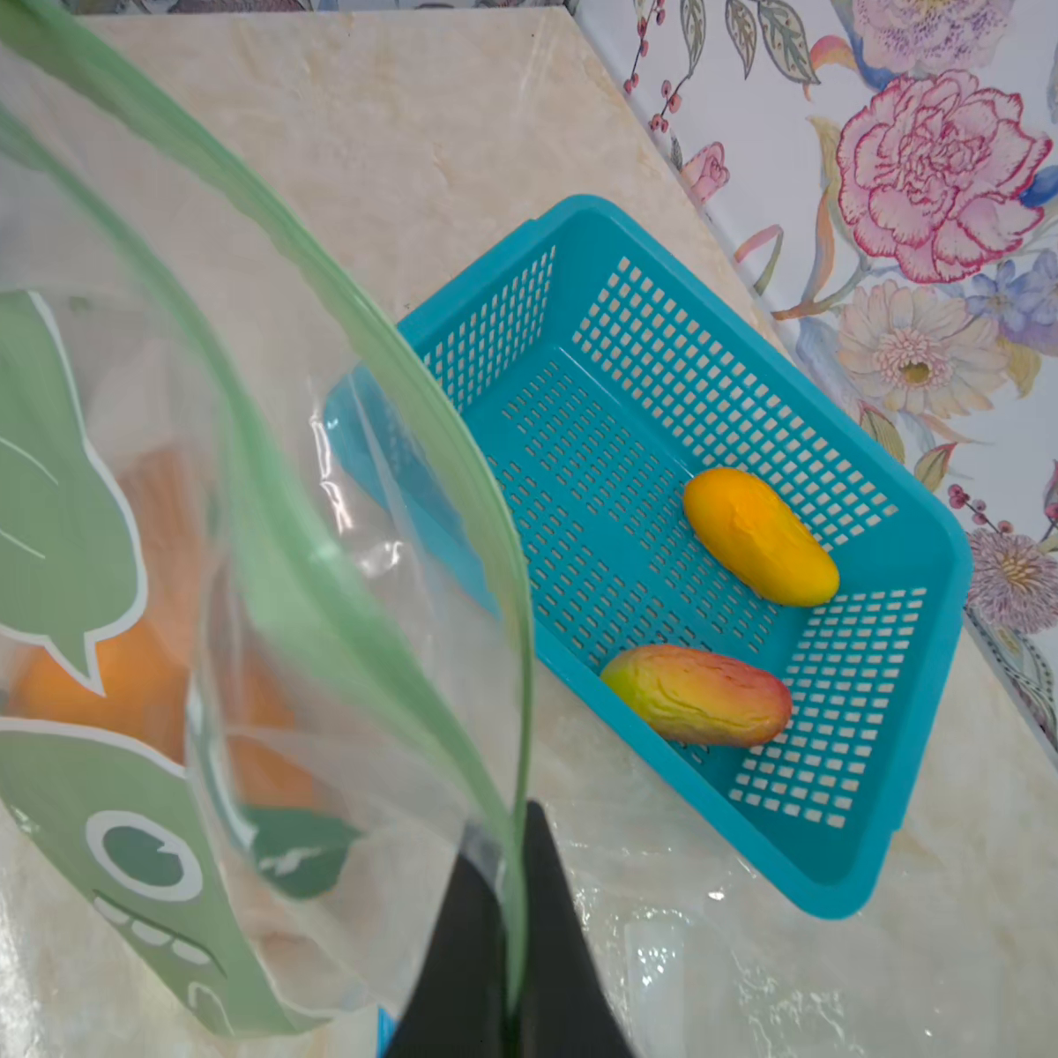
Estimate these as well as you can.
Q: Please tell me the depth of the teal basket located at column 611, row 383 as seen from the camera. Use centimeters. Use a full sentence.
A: The camera is separated from the teal basket located at column 611, row 383 by 47.0 centimeters.
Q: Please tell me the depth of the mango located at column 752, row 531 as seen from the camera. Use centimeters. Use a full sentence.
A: The camera is separated from the mango located at column 752, row 531 by 40.8 centimeters.
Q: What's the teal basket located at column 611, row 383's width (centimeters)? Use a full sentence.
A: The span of the teal basket located at column 611, row 383 from edge to edge is 35.9 centimeters.
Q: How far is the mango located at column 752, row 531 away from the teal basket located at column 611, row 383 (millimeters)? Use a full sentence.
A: The mango located at column 752, row 531 and the teal basket located at column 611, row 383 are 151 millimeters apart.
